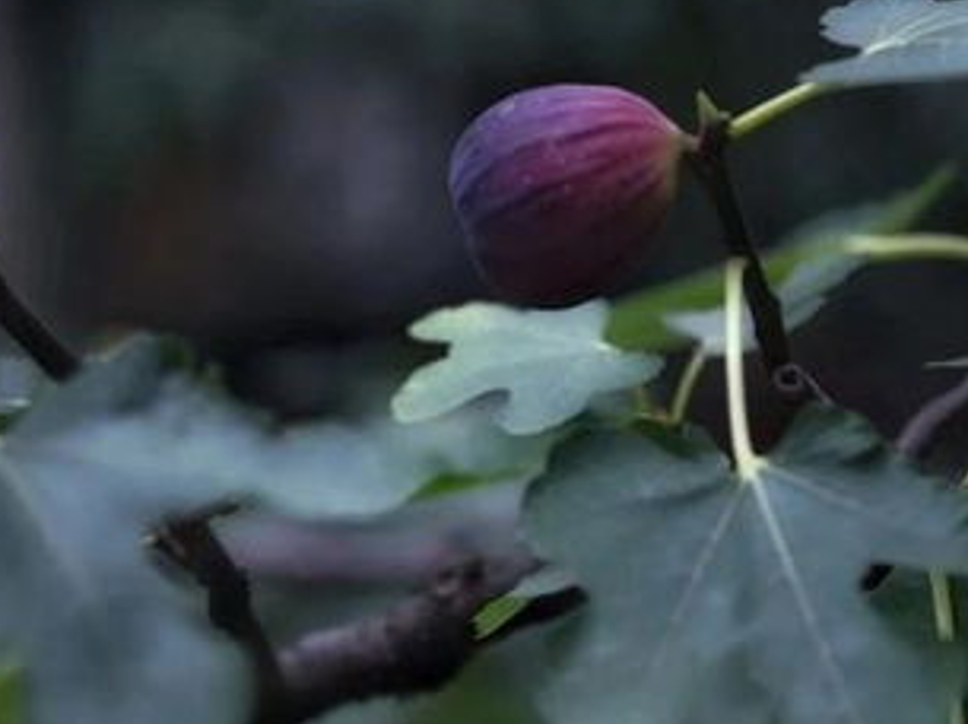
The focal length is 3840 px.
Side to side, the width of the purple fig is about 41 mm.
The true length of the fig stem at (747, 255), not its pixel size, is 49 mm.
